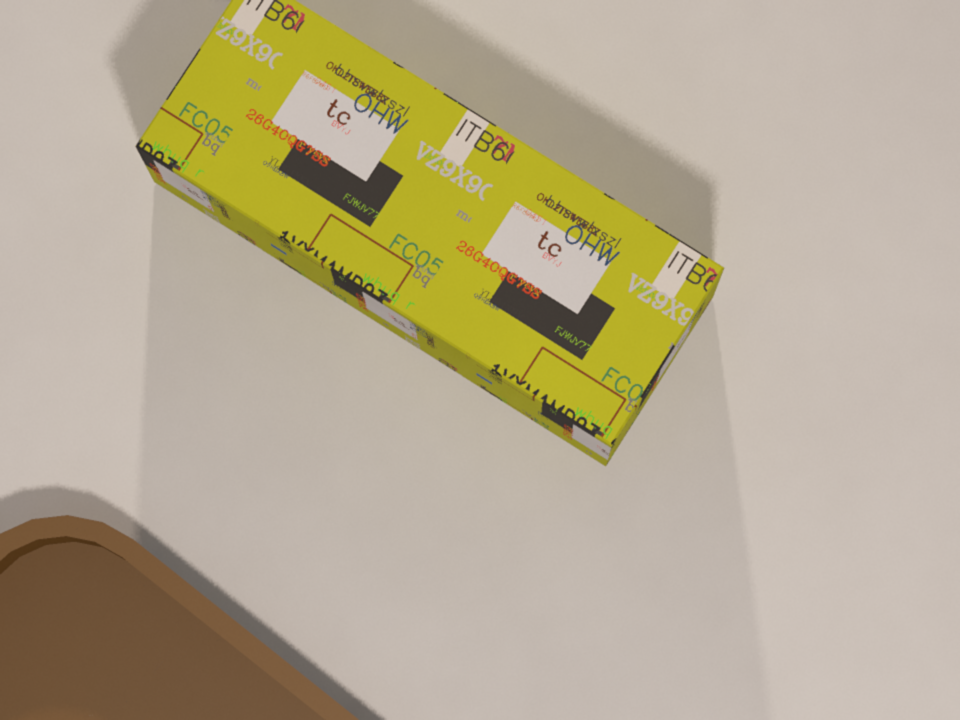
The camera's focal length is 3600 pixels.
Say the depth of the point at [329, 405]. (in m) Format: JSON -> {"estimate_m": 1.32}
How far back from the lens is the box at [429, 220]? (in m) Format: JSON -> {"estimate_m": 1.25}
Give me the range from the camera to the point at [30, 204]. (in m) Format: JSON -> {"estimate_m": 1.33}
